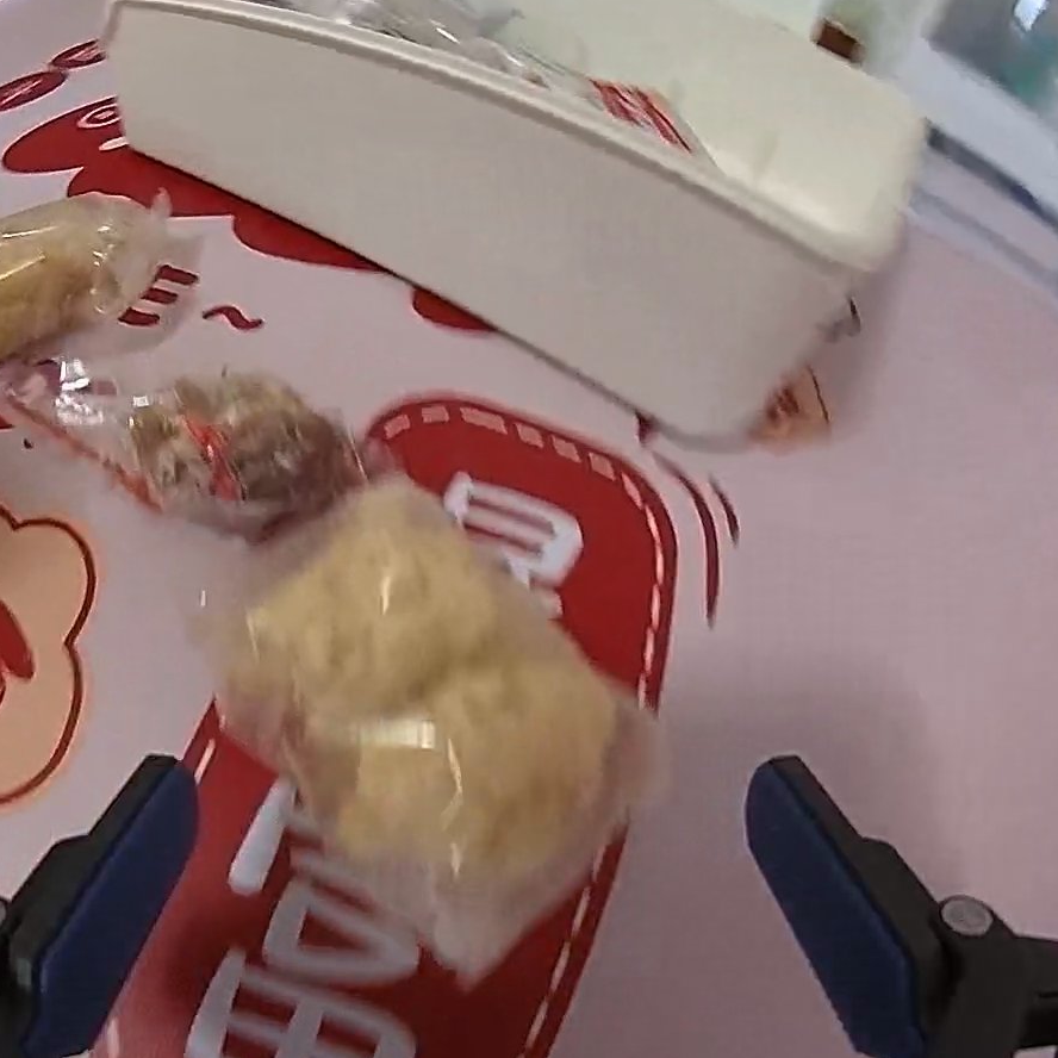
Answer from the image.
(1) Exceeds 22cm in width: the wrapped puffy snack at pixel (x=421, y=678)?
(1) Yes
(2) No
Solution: (2)
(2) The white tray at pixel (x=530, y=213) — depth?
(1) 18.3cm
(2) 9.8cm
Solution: (1)
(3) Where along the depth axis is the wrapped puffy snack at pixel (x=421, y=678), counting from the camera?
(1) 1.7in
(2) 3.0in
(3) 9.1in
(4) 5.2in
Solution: (4)
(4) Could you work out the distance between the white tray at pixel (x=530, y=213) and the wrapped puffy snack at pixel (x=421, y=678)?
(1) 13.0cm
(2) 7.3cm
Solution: (1)
